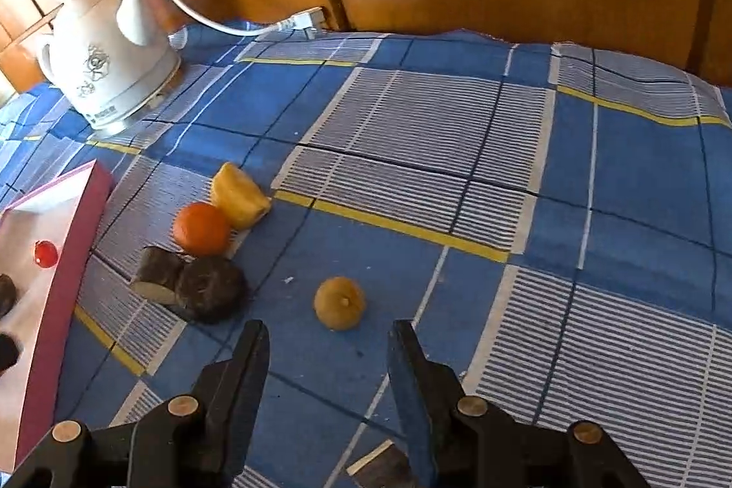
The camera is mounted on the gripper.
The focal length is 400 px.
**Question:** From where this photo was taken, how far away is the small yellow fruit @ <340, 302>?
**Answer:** I'd estimate 0.198 m.

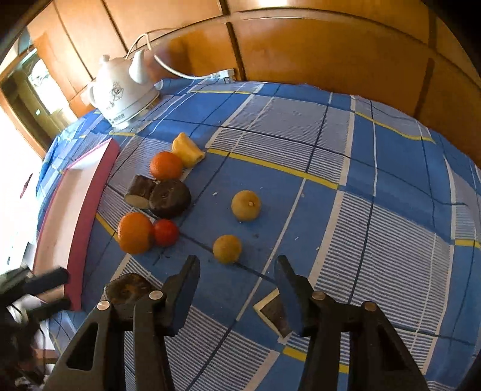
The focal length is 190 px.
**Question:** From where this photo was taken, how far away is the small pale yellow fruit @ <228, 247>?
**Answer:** I'd estimate 0.143 m.

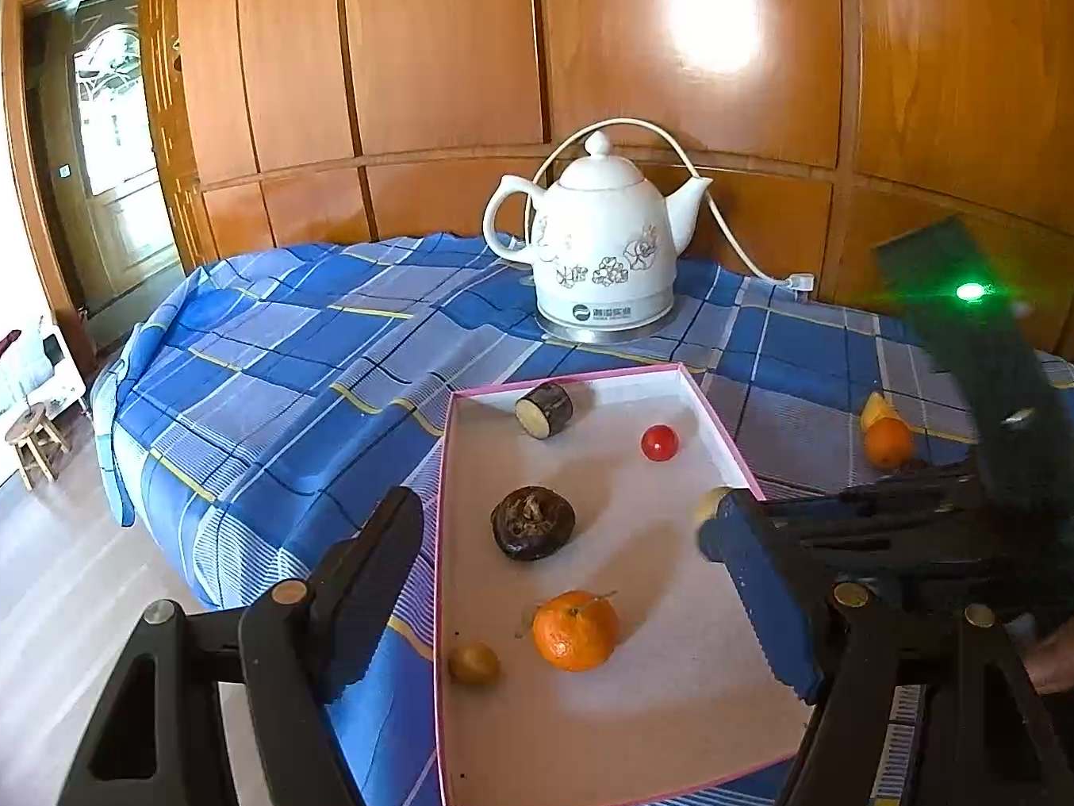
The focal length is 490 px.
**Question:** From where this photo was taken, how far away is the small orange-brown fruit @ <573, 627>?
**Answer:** I'd estimate 0.199 m.

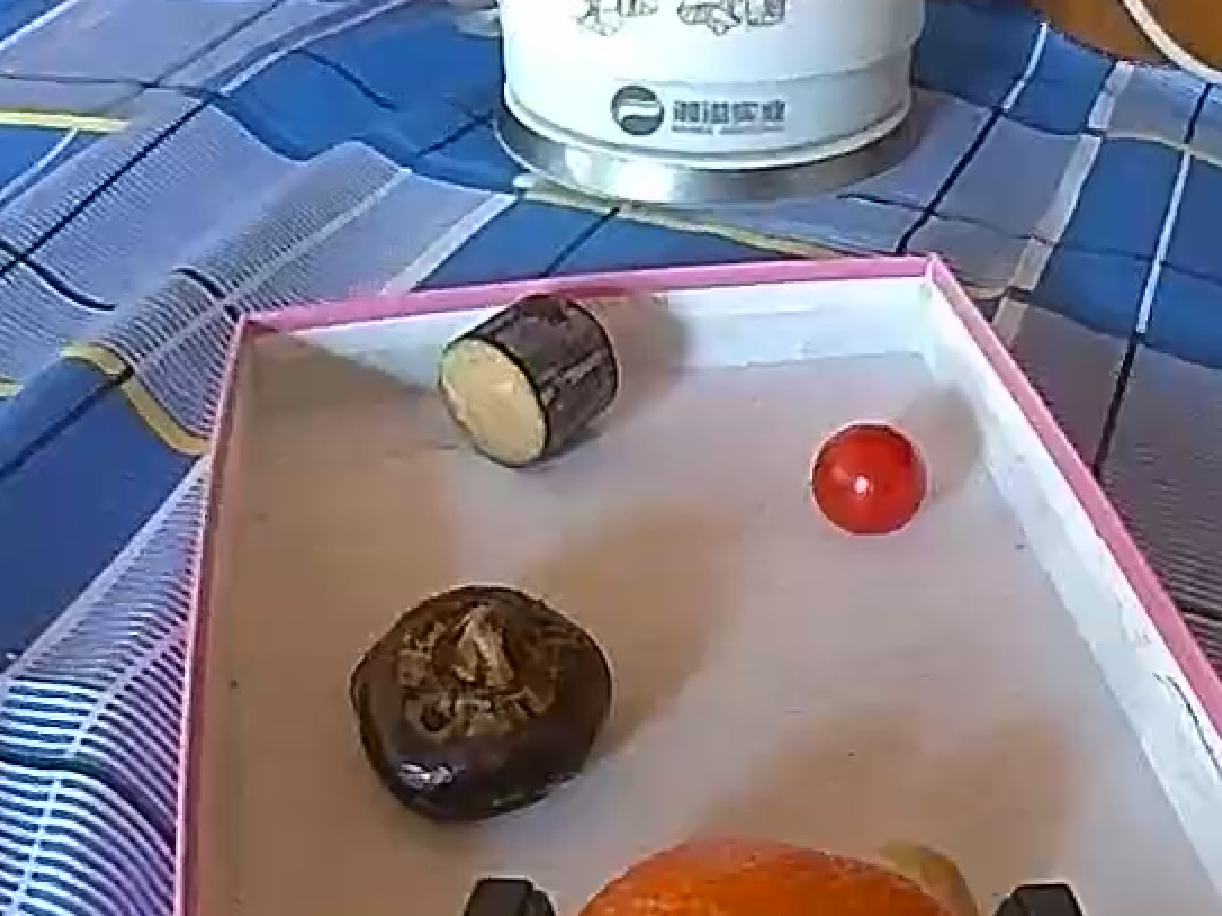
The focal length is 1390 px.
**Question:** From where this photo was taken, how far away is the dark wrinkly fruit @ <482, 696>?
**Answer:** I'd estimate 0.246 m.

